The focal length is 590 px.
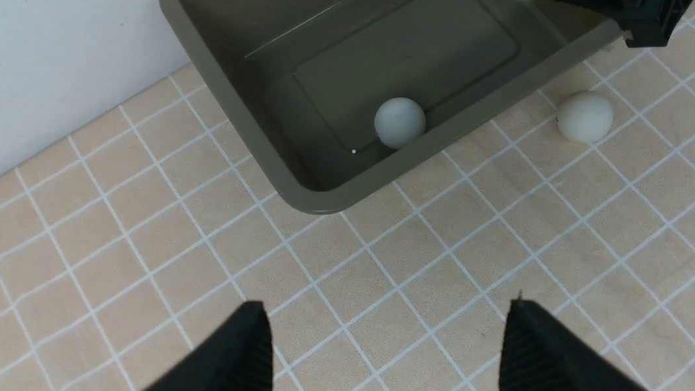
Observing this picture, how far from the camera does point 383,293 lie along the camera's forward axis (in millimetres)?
434

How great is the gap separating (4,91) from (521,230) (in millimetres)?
395

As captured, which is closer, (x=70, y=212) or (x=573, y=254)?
(x=573, y=254)

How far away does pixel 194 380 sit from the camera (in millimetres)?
86

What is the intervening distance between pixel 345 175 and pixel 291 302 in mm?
107

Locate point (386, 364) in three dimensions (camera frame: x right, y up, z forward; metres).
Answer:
(0.027, -0.118, 0.415)

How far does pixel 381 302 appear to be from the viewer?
432 millimetres

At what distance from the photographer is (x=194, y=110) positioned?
0.509 m

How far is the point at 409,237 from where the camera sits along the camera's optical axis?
0.449 meters

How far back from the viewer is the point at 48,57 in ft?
1.466

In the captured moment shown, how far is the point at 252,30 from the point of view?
1.671 feet

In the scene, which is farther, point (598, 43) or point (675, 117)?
point (675, 117)

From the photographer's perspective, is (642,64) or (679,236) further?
(642,64)

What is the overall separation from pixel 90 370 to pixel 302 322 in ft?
0.504

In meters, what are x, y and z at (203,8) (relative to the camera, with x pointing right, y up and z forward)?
(-0.111, 0.145, 0.466)

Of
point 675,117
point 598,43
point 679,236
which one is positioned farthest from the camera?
point 675,117

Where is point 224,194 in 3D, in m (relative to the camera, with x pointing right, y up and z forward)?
(-0.097, 0.001, 0.476)

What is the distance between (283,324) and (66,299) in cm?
16.5

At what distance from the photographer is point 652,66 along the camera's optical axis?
1.597 ft

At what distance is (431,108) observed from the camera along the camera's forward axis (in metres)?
0.486

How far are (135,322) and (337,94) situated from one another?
23.8 cm

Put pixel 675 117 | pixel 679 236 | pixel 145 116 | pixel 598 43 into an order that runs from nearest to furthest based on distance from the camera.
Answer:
pixel 598 43
pixel 679 236
pixel 675 117
pixel 145 116

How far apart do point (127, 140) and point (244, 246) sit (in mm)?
142
